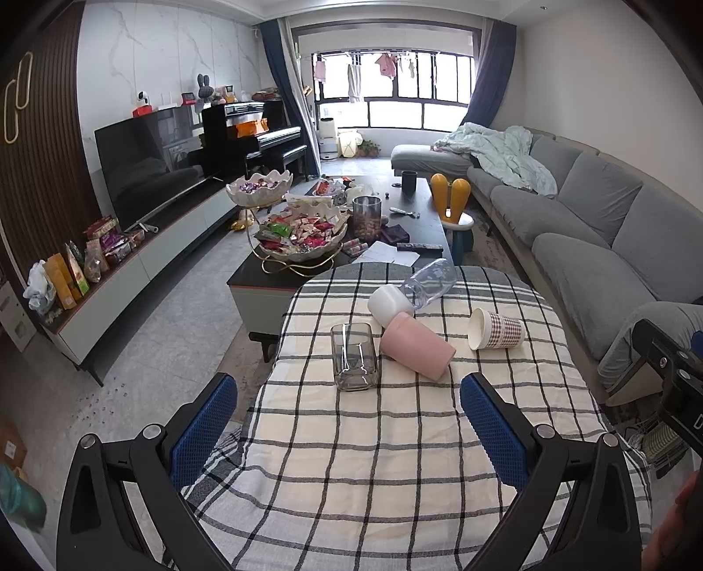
Of the point at (x=509, y=266) and the point at (x=347, y=345), which sits deeper in the scene?
[A] the point at (x=347, y=345) [B] the point at (x=509, y=266)
[B] the point at (x=509, y=266)

How far does the point at (x=375, y=359) lie from the point of view of this shot?
[A] 20 cm [B] 39 cm
[B] 39 cm

The point at (x=307, y=124) nearer to the lens than the point at (x=184, y=276)?
[A] Yes [B] No
[B] No

Depth-wise, the point at (x=553, y=164) or the point at (x=524, y=365): which comes first?
[A] the point at (x=524, y=365) [B] the point at (x=553, y=164)
[A] the point at (x=524, y=365)

How far do you reckon the point at (x=347, y=345) is from the point at (x=553, y=164)?
[A] 943 cm [B] 235 cm [C] 471 cm
[B] 235 cm

